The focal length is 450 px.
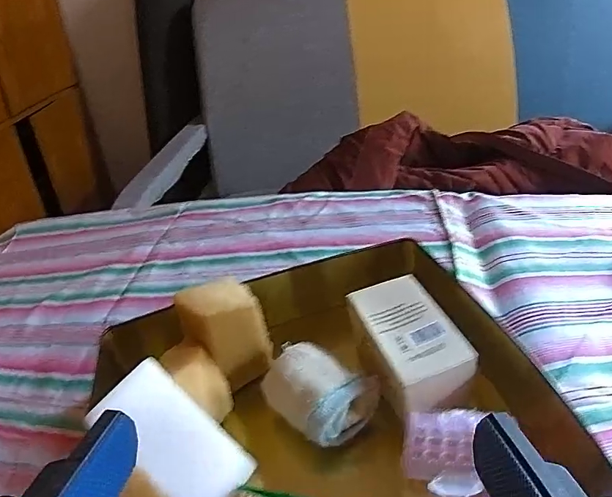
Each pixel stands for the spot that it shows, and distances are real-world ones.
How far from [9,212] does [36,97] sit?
358mm

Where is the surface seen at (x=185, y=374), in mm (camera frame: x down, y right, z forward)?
(82, -80, 280)

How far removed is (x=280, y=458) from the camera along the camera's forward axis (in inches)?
10.74

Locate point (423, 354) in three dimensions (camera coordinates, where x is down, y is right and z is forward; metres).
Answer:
(0.064, 0.072, 0.265)

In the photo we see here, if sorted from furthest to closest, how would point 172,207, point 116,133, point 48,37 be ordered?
point 116,133, point 48,37, point 172,207

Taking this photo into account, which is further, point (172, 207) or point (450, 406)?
point (172, 207)

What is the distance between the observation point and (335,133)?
104.0 cm

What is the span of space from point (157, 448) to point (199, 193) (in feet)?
3.208

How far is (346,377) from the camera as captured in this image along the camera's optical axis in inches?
10.90

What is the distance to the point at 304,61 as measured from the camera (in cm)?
99.2

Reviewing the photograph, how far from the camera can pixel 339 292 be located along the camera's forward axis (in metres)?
0.385

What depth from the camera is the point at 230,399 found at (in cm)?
30.8

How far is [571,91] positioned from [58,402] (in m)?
1.162

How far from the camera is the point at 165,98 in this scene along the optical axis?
1123 mm

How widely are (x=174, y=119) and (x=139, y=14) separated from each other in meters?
0.330

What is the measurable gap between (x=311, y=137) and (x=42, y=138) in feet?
2.462

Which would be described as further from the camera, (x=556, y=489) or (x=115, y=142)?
(x=115, y=142)

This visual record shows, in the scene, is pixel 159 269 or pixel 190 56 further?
pixel 190 56

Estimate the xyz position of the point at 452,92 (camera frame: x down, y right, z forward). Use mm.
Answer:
(-365, 337, 962)

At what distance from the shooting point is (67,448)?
298 millimetres

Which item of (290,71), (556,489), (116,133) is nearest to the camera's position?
(556,489)

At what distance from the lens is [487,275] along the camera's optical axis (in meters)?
0.419

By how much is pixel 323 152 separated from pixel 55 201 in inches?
30.14
